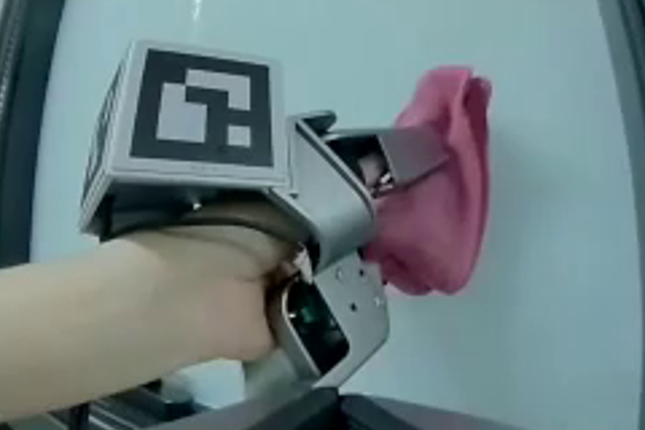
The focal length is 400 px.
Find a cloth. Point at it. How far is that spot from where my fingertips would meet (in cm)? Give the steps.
Where the fingertips would meet: at (315, 380), depth ≈ 10.7 cm
Cloth: at (442, 219), depth ≈ 23.8 cm
Forward = object depth - fingertip depth = 23.8 - 10.7 = 13.1 cm
Right of the fingertips ≈ 6.7 cm
Down from the fingertips ≈ -3.5 cm
Straight-line distance = √(forward² + right² + down²) = √(13.1² + 6.7² + (-3.5)²) = 15.1 cm
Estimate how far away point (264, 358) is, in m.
0.176
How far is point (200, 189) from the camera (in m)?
0.146
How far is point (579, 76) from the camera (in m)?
0.251
